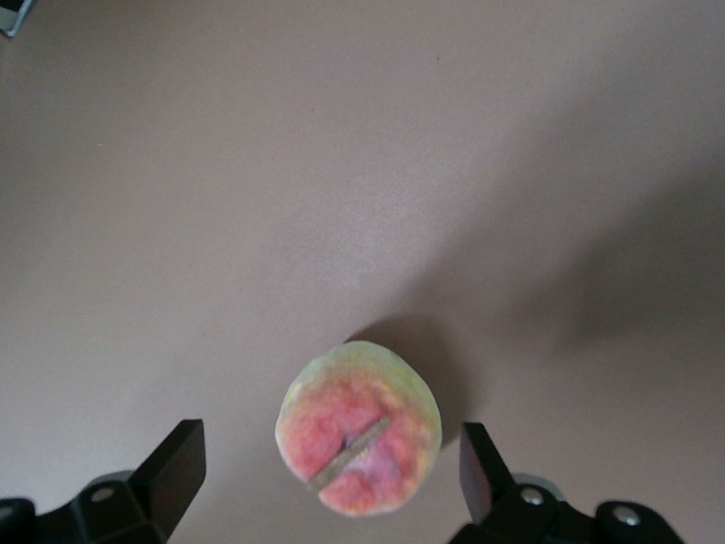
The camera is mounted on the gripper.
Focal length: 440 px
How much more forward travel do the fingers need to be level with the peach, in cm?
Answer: 2.7
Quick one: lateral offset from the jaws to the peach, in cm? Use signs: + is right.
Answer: 0.8
